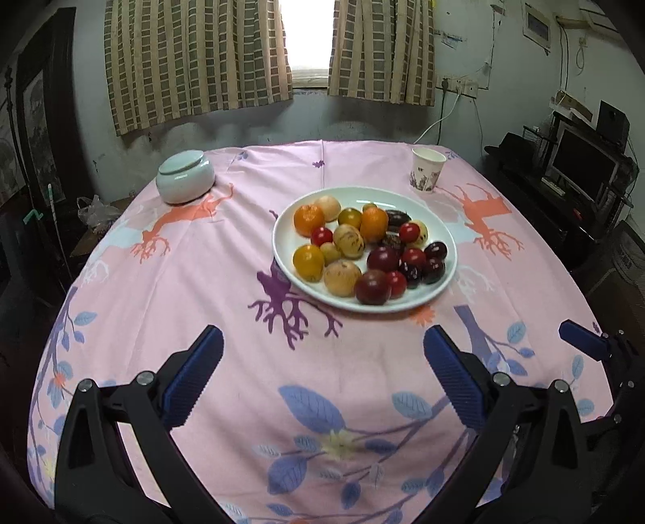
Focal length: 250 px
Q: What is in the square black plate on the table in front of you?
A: The plate is round and white; it holds assorted fruits and vegetables.
Q: What depth does the camera see the surface at column 391, row 281 at (cm)?
A: From the lens, the surface at column 391, row 281 is about 26.5 centimetres away.
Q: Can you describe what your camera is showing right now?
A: Two dark grippers with blue pads reach toward a cloth-covered table holding a plate of colourful produce, a patterned cup and a pale lidded pot, with curtains and a monitor in the background.
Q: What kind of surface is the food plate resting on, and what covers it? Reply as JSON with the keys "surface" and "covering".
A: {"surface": "table", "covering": "pink cloth printed with leaves, branches and animals"}
